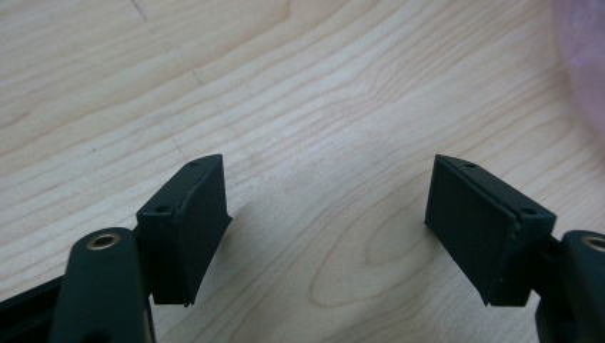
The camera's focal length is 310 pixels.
In camera coordinates, the point at column 270, row 157 has a depth of 12.1 cm.
The point at column 287, row 285 sits 9.8 cm from the camera.
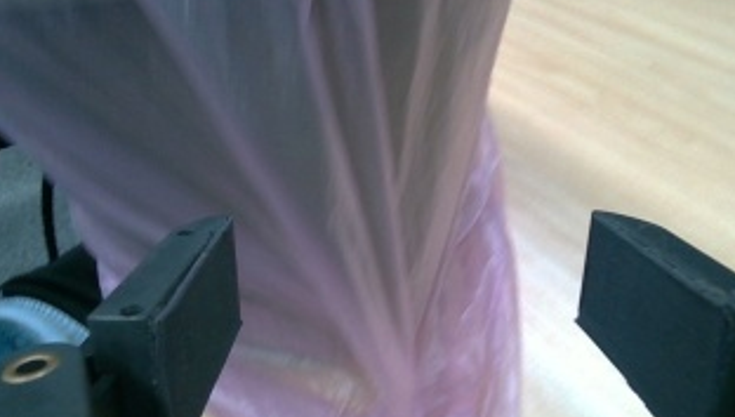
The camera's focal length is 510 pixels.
In camera coordinates, the point at column 639, row 74 has a depth of 39.8 cm.
The point at column 451, row 316 sits 24.8 cm from the camera.
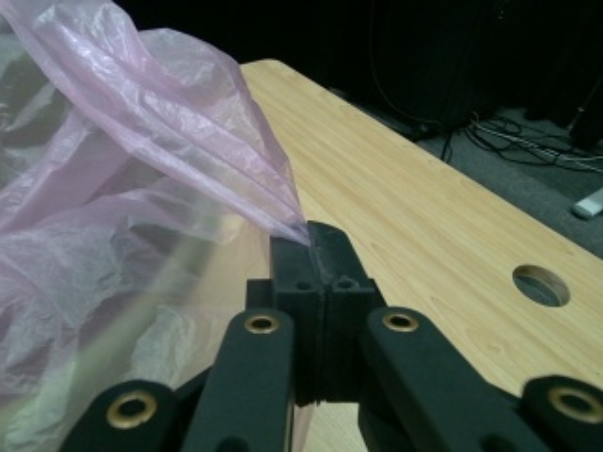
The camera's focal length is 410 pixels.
In camera coordinates, the point at column 588, row 179 has a depth of 176.3 cm.
The point at column 255, row 294 sits 8.9 cm from the camera.
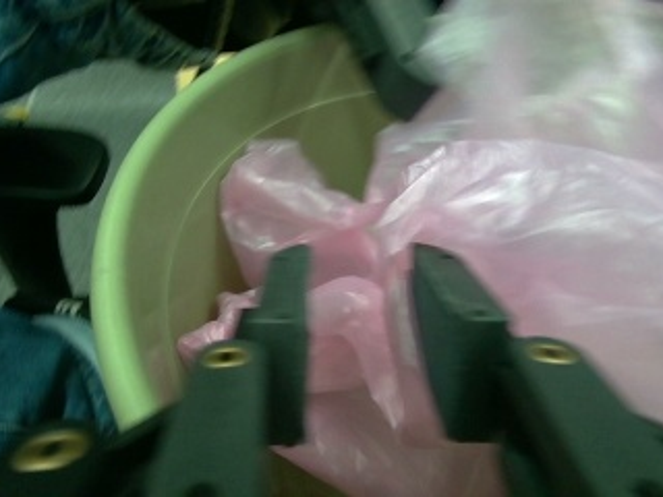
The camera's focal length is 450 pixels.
In camera coordinates, the point at column 481, row 326 has a depth of 7.0 cm.
The point at column 322, row 123 sits 20.2 cm from the camera.
